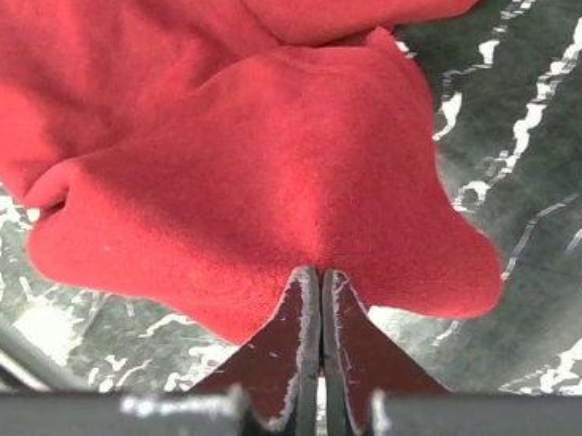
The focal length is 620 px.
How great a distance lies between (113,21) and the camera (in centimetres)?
30.6

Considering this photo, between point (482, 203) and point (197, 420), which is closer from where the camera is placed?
point (197, 420)

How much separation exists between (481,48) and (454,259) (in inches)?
6.57

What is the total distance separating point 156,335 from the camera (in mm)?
398

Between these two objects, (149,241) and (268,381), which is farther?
(149,241)

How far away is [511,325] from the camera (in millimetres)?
338

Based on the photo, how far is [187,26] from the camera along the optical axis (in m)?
0.31

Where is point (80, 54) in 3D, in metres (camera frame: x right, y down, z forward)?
(-0.102, -0.079, 0.304)

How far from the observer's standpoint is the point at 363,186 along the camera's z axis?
179mm

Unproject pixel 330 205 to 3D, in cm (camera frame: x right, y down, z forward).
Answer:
(1.1, -0.4, 17.2)

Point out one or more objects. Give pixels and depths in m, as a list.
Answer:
- maroon t-shirt [260,165]: 0.194 m

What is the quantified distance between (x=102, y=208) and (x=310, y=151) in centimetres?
6.6

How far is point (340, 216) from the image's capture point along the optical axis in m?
0.17

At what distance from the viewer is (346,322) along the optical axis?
0.350 ft

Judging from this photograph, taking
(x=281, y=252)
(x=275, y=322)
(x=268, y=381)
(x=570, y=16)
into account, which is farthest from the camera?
(x=570, y=16)

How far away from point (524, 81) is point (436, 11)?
0.06 meters

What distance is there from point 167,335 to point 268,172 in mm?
234

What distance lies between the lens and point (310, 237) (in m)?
0.17
